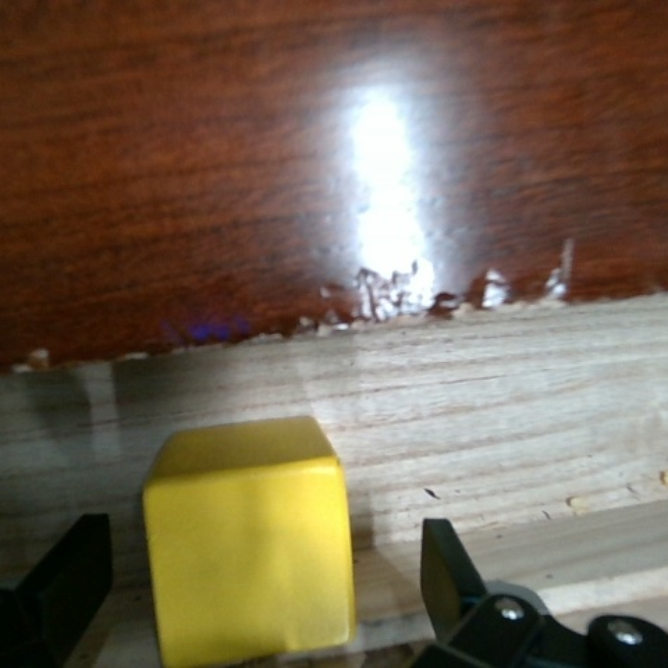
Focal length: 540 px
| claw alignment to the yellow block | Left: 0 cm, up: 2 cm |
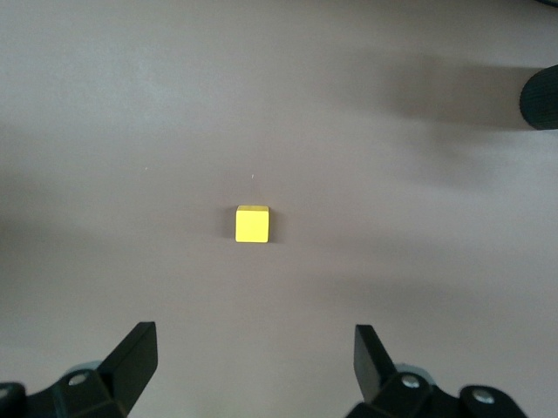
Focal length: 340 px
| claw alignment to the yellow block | Left: 3 cm, up: 1 cm |
